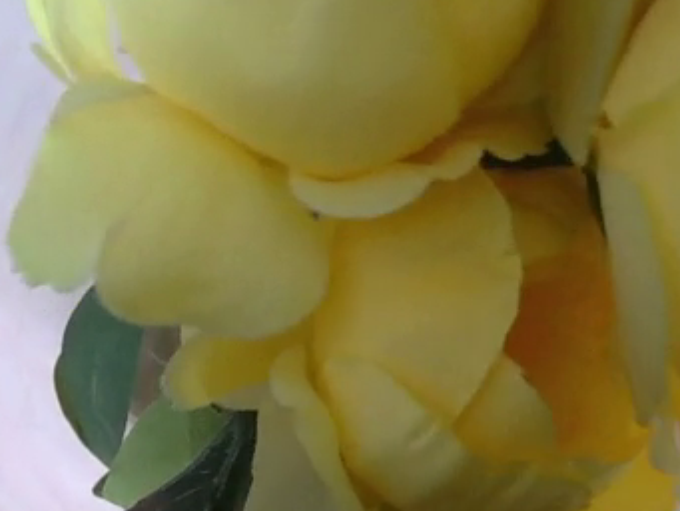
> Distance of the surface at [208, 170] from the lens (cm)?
7.2 centimeters
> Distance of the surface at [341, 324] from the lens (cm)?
7.7 centimeters
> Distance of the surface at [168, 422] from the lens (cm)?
13.2 centimeters
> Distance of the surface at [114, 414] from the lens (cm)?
15.2 centimeters
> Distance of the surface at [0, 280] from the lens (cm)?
20.3 centimeters
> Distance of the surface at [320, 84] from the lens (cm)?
6.8 centimeters
